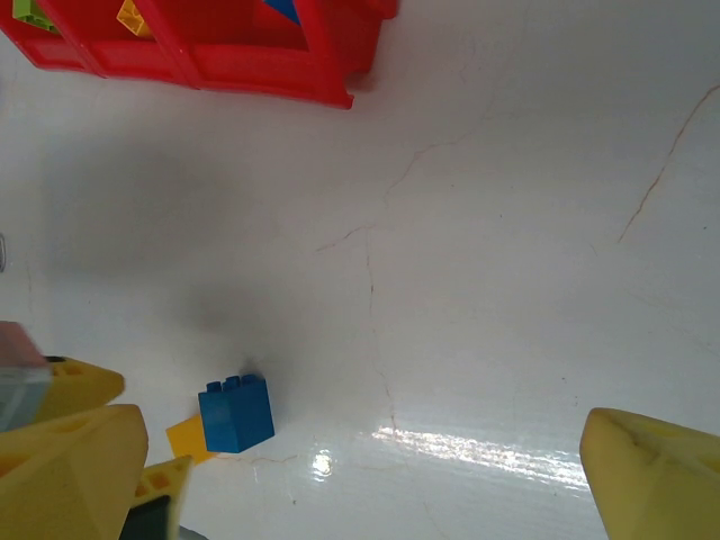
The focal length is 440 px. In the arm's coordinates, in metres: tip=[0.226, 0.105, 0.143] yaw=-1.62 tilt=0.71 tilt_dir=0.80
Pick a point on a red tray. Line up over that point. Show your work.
Red tray: at (290, 55)
Where the gripper would land: (517, 338)
Offset right in the image ≈ -0.097 m
Offset up in the image ≈ 0.136 m
Image right, in the arm's axes = (cos(yaw), sin(yaw)) = (cos(-1.62), sin(-1.62)) = (-0.049, -0.999)
Image up, in the arm's axes = (-sin(yaw), cos(yaw)) = (0.999, -0.049)
Move = offset right × image right + offset up × image up = -0.097 × (-0.049, -0.999) + 0.136 × (0.999, -0.049) = (0.141, 0.090) m
New position = tip + move = (0.226, 0.105) + (0.141, 0.090) = (0.367, 0.195) m
Distance to move = √(0.141² + 0.090²) = 0.167 m
Lined up before moving (within 0.02 m)? 0.167 ≥ 0.02, so no
